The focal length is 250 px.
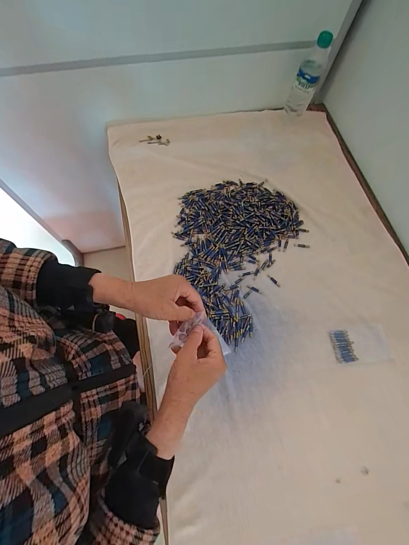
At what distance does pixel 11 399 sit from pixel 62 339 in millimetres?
176

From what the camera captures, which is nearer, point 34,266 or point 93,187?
point 34,266

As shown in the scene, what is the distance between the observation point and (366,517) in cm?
44.2

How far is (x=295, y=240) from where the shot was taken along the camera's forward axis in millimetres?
643

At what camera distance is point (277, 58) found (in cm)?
67.8

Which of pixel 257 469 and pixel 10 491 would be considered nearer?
pixel 10 491

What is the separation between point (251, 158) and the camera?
0.722 m

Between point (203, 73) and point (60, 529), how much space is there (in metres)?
0.894

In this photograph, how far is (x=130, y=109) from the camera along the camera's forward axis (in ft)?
2.474

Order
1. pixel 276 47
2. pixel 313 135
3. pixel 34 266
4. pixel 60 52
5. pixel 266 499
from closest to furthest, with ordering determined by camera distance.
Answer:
pixel 34 266 → pixel 266 499 → pixel 60 52 → pixel 276 47 → pixel 313 135

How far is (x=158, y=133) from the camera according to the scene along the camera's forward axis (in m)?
0.743

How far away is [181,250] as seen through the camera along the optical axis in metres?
0.619

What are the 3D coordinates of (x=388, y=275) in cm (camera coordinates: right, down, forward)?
(43.3, 0.7, 59.2)

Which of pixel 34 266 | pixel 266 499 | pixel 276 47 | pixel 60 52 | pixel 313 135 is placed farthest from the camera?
pixel 313 135

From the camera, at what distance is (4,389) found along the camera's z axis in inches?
6.32

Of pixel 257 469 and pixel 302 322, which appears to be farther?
pixel 302 322

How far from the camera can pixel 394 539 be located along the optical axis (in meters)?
0.430

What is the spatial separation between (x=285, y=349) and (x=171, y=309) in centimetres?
32.9

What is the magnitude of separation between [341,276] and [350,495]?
1.412 feet

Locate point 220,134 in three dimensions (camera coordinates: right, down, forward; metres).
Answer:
(0.048, -0.420, 0.762)

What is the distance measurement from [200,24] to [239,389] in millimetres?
752

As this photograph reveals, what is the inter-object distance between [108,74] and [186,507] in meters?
0.953

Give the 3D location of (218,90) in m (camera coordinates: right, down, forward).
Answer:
(0.041, -0.548, 0.755)
